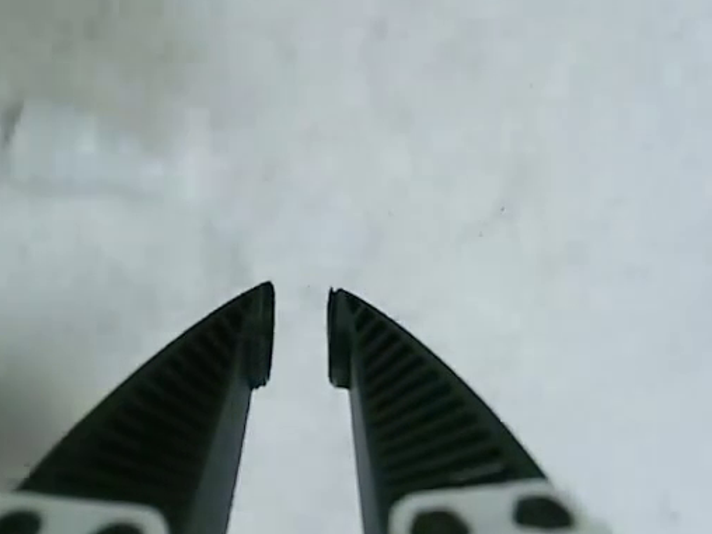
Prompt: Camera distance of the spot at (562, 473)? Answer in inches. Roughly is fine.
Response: Around 9in

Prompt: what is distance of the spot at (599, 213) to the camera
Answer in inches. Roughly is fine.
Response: Around 8in

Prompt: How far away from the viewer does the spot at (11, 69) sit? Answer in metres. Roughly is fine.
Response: Around 0.18m

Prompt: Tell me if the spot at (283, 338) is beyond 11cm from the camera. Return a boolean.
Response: True

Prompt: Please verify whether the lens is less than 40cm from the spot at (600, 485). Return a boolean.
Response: True

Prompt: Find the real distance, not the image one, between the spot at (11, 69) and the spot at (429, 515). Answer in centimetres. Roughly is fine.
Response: Around 17cm

